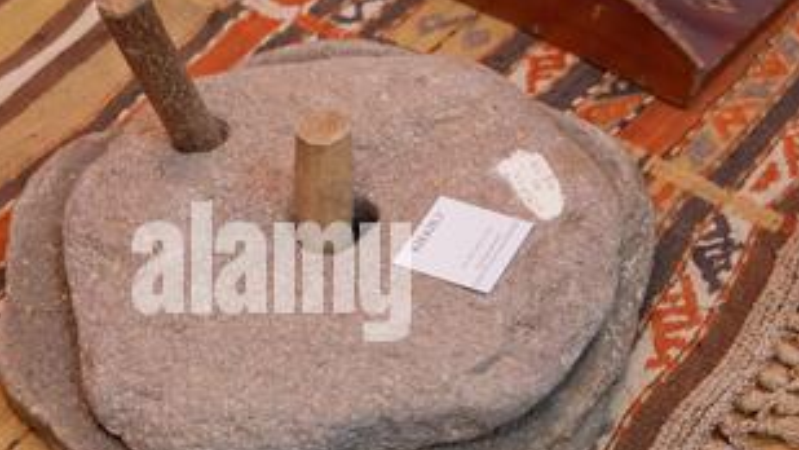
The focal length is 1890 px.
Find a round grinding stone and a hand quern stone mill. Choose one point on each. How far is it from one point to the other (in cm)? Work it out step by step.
Round grinding stone: pixel (329, 358), depth ≈ 129.4 cm
Hand quern stone mill: pixel (321, 321), depth ≈ 131.2 cm
Gap in the image plane ≈ 2.5 cm
Depth gap = 131.2 − 129.4 = 1.8 cm
Distance = √(gap in the image plane² + depth gap²) = √(2.5² + 1.8²) = 3.1 cm
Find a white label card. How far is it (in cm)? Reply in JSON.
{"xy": [464, 244], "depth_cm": 133.8}
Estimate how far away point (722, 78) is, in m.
1.60
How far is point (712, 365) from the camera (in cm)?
141.1
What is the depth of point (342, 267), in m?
1.34
